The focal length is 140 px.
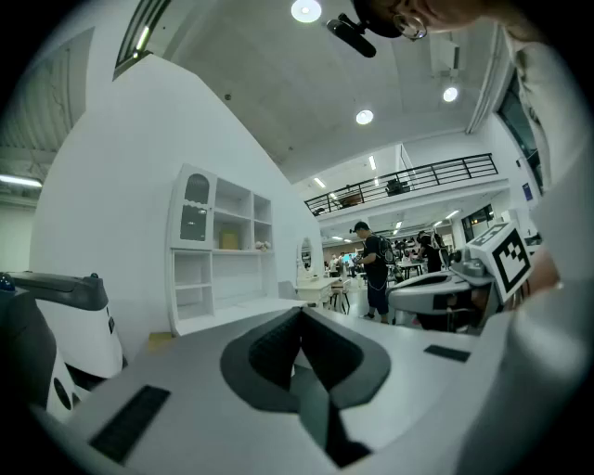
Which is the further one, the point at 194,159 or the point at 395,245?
the point at 395,245

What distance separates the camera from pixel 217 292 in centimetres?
111.0

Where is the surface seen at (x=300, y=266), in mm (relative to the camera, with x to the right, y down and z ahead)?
(40, 397, 2136)

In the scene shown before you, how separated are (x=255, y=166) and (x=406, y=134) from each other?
16.089 feet

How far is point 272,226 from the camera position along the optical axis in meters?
1.508

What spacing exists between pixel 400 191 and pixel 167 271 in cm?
496.2

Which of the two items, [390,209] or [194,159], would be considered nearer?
[194,159]

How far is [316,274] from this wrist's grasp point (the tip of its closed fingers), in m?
2.420

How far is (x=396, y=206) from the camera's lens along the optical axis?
3268 mm

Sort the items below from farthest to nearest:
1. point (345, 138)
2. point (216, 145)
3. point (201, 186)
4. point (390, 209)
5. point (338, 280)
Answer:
point (345, 138)
point (390, 209)
point (338, 280)
point (216, 145)
point (201, 186)

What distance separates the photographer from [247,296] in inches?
52.61

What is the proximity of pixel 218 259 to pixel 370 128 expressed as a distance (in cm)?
545.9

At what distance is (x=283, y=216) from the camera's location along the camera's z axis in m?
2.058

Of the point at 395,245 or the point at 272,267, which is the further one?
the point at 395,245

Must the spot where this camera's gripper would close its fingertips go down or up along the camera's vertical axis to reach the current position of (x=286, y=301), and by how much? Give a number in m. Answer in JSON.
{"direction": "down", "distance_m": 0.522}

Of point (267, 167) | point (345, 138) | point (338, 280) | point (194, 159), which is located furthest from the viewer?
point (345, 138)

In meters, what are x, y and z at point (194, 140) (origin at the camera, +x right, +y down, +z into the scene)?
(-1.058, -1.034, 1.064)

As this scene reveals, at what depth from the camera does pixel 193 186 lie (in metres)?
0.855

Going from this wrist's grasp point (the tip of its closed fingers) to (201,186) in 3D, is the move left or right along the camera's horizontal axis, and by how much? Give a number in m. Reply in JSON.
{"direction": "left", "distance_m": 0.735}

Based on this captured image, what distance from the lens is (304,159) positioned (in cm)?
501.9

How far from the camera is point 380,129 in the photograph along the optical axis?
3412mm

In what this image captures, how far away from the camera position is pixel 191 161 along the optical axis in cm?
104.5

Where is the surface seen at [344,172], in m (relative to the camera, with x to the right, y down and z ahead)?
(2.059, -3.019, 5.602)

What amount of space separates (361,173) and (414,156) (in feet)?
7.797

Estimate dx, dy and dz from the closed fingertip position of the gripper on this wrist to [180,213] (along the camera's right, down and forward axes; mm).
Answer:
(-784, -234, 655)

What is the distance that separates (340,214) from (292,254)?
9.345 feet

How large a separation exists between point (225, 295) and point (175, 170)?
1.215 metres
